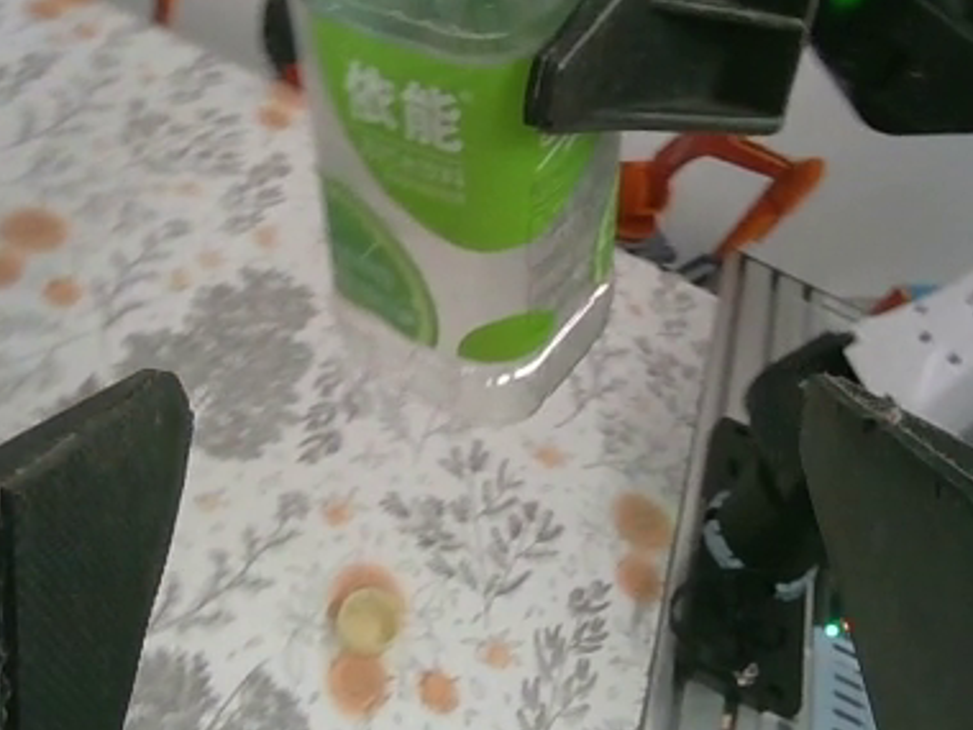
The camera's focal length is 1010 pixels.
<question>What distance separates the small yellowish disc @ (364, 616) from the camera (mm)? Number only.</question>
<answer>487</answer>
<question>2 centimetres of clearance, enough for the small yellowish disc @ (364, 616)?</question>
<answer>no</answer>
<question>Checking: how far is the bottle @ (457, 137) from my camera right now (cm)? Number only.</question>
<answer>18.0</answer>
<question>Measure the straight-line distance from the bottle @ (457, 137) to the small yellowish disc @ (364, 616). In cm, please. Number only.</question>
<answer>36.6</answer>
